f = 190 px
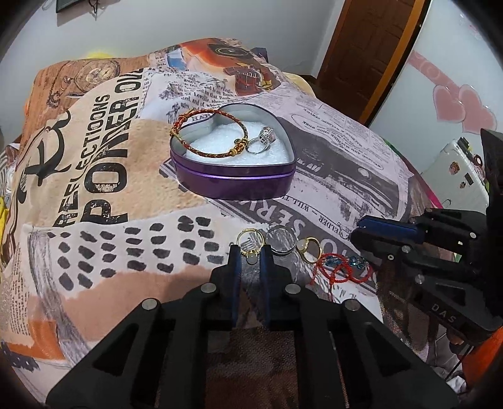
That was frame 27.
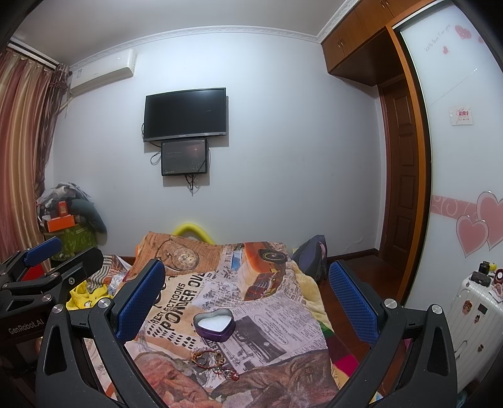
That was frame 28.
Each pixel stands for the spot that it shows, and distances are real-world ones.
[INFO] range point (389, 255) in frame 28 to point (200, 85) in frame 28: 2584 millimeters
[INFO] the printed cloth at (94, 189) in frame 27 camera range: 120 millimeters
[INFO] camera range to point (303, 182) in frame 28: 1705 millimeters
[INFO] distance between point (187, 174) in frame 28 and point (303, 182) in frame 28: 1027 millimeters
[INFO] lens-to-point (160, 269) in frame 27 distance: 104 millimeters
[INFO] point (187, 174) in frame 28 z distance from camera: 1597 millimeters
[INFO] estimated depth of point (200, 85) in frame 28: 1469 millimeters
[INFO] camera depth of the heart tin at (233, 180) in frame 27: 133 millimeters
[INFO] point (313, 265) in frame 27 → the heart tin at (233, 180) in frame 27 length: 82 millimeters
